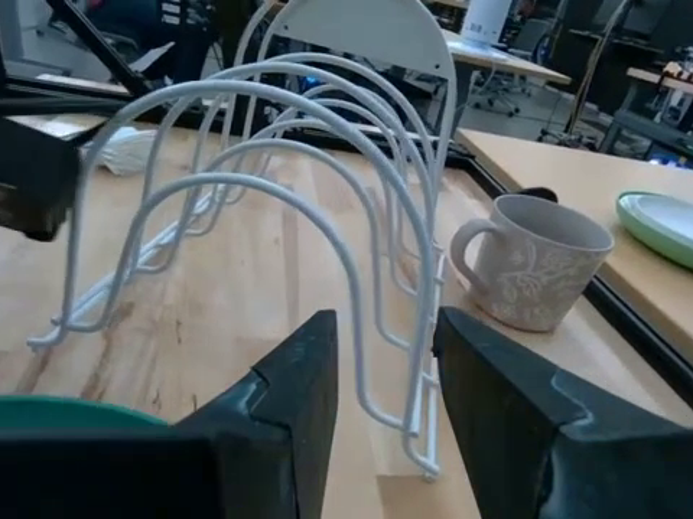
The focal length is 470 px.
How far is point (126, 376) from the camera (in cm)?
28.7
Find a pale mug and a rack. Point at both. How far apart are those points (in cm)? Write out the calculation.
Pale mug: at (547, 245), depth: about 36.6 cm
Rack: at (316, 22), depth: about 44.1 cm
Offset across the image: about 28.3 cm
Depth offset = 44.1 - 36.6 = 7.5 cm
Straight-line distance = sqrt(offset across the image^2 + depth offset^2) = sqrt(28.3^2 + 7.5^2) = 29.3 cm
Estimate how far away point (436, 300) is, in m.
0.428
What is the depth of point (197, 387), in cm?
29.1
